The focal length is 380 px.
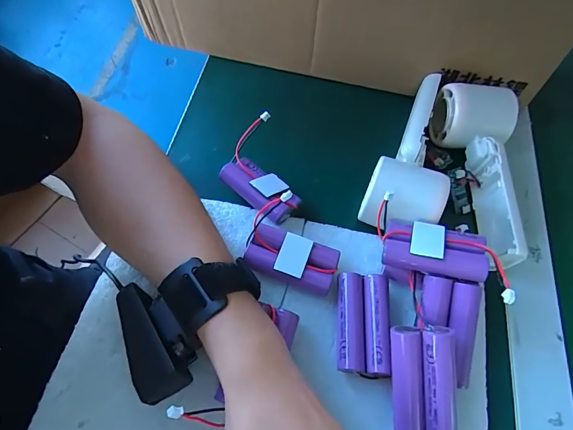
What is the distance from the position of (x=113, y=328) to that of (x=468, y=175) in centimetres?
31.2

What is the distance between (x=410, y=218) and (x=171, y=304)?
0.174 m

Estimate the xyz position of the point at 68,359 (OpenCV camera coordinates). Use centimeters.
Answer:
(-14.6, 9.6, 25.0)

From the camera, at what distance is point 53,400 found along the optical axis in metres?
0.236

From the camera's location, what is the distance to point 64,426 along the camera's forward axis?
9.05 inches

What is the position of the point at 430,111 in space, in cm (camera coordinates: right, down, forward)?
(12.3, -8.8, 32.6)

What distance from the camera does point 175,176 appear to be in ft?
0.924

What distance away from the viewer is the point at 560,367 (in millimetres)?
278

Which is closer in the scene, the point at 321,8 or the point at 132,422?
the point at 132,422

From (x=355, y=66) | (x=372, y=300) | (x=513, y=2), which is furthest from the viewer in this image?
(x=355, y=66)

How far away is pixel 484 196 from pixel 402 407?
0.641 ft

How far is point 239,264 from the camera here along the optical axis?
0.236 meters

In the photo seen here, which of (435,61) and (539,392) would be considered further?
(435,61)

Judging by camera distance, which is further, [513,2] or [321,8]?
[321,8]

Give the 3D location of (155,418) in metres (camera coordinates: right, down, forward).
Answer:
(-0.082, 0.128, 0.236)

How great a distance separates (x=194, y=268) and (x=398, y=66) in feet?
1.049

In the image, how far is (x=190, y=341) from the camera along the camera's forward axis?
225 millimetres

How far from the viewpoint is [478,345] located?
0.251 metres

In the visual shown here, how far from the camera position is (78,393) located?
239 millimetres

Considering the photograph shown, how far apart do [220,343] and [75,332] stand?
5.00 inches

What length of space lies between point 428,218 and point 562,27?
19.2 cm

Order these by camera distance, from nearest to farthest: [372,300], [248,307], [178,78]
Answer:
[248,307] → [372,300] → [178,78]

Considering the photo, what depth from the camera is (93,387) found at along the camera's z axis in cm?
24.1
